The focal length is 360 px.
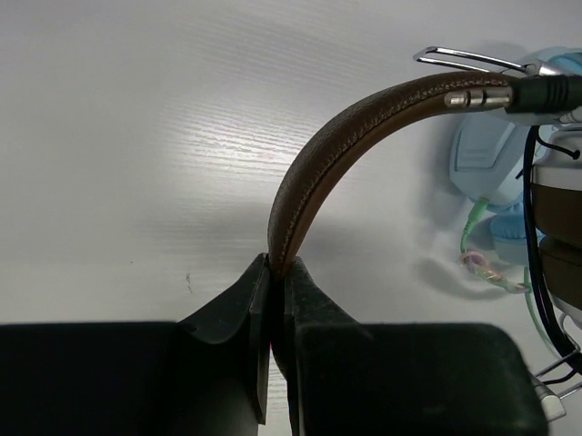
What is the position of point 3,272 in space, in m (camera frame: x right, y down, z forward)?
(-0.165, 0.028, 0.200)

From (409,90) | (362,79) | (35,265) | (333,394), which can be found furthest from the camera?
(362,79)

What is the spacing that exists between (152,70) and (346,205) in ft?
0.561

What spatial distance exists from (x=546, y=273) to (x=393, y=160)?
16.6 cm

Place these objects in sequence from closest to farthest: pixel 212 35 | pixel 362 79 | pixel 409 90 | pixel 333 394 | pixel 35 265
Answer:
pixel 333 394
pixel 409 90
pixel 35 265
pixel 212 35
pixel 362 79

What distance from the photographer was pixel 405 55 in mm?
315

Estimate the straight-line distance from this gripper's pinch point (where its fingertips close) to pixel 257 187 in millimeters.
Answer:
120

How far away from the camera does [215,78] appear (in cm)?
25.0

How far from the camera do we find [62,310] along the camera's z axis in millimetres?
211

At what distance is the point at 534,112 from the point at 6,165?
0.260m

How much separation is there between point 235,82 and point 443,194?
0.208 metres

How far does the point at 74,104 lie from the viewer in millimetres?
217

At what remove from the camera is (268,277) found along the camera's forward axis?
118 mm

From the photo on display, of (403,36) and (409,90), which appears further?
(403,36)

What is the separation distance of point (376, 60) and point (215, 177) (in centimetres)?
17.4

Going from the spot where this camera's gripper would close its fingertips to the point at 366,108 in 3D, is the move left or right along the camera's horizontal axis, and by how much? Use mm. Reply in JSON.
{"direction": "right", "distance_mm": 30}

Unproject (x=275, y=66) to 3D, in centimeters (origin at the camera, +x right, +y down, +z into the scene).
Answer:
(-1.4, -11.8, 26.8)

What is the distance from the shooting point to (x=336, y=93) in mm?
287

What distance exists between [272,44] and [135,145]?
0.127 meters

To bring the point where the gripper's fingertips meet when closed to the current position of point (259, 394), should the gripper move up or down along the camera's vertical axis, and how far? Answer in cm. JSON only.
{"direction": "down", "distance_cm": 2.7}

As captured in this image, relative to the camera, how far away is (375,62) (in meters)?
0.302

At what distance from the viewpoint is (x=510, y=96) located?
0.115 m

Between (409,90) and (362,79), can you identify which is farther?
(362,79)

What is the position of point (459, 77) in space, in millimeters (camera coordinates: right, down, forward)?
(54, -47, 114)

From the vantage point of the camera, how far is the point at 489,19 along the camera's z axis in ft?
1.172

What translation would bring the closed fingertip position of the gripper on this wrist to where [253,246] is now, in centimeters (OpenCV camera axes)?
(-2.3, 0.1, 10.7)
